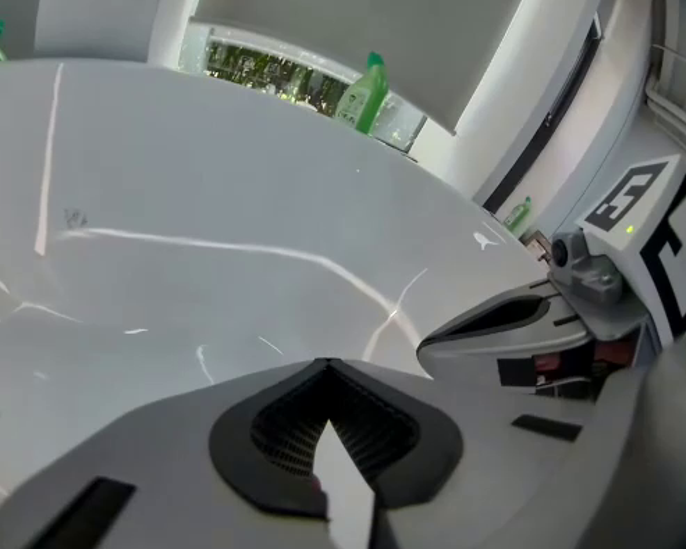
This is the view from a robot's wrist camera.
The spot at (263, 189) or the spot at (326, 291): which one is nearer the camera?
spot at (263, 189)
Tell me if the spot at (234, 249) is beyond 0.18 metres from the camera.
yes
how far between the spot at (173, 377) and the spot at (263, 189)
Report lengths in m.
0.325
